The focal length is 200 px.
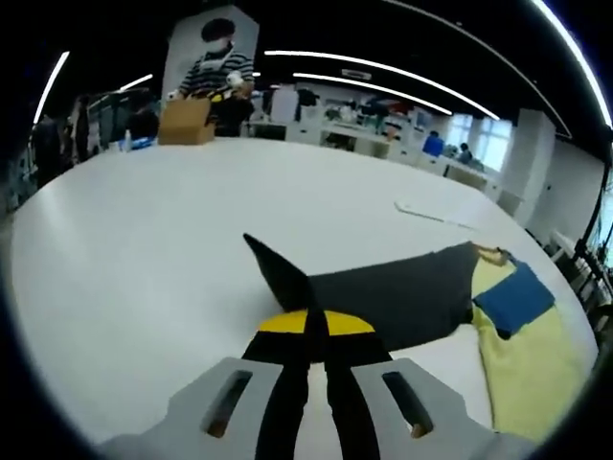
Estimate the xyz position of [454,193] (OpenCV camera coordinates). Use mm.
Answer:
(583, -142, 695)

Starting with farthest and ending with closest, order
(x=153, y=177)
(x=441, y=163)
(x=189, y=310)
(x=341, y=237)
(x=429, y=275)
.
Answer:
1. (x=441, y=163)
2. (x=153, y=177)
3. (x=341, y=237)
4. (x=429, y=275)
5. (x=189, y=310)

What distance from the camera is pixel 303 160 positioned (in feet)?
2.296

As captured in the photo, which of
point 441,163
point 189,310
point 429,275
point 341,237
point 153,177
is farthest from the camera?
point 441,163

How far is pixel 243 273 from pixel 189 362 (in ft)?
0.408

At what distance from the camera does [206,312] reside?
6.58 inches

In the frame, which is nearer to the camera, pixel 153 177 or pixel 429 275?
pixel 429 275

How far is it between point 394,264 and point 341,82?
5.979 meters

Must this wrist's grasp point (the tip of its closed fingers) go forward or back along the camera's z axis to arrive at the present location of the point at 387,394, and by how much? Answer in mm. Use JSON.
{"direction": "back", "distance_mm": 81}

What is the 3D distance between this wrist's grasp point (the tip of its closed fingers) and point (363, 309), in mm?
99

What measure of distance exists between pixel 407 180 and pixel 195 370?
782mm

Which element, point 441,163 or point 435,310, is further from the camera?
point 441,163

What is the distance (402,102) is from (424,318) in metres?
6.207

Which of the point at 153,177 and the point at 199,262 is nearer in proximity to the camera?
the point at 199,262

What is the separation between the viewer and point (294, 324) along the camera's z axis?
9.4 centimetres

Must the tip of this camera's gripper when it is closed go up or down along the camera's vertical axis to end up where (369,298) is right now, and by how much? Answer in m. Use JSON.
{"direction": "down", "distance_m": 0.030}

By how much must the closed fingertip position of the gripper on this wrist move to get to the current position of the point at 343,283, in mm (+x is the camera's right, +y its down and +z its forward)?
(36, 15, 106)

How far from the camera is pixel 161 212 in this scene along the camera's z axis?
1.020 ft

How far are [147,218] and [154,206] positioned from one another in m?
0.054

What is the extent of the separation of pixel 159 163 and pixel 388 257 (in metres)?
0.797

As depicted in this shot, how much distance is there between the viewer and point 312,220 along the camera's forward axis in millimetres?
351

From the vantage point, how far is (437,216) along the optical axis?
17.43 inches

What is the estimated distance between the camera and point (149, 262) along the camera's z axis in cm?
20.1

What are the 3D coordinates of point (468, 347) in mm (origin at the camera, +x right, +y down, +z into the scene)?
(176, 137, 150)

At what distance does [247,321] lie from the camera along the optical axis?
17.0 centimetres

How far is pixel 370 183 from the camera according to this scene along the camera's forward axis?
57.6 cm

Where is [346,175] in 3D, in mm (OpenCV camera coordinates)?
(96, -156, 603)
